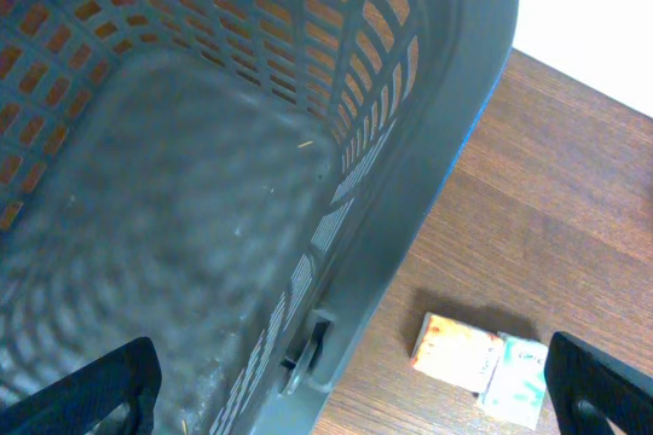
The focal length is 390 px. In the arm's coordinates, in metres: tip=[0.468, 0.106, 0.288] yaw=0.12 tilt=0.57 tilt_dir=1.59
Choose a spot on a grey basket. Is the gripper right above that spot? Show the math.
Grey basket: pixel (209, 242)
Where the gripper would land: (334, 284)
Error right in the picture: about -0.116 m
Error up in the picture: about 0.038 m
Picture right, in the arm's axes = (cos(yaw), sin(yaw)) = (cos(0.12), sin(0.12)) = (0.993, 0.120)
Picture up, in the arm's axes = (-sin(yaw), cos(yaw)) = (-0.120, 0.993)
Move = error right * picture right + error up * picture up = -0.116 * (0.993, 0.120) + 0.038 * (-0.120, 0.993) = (-0.120, 0.024) m
Goal = tip + move = (0.468, 0.106) + (-0.120, 0.024) = (0.348, 0.130) m
Distance to move = sqrt((-0.120)^2 + 0.024^2) = 0.122 m
Lined up (within 0.02 m)? 0.122 >= 0.02, so no
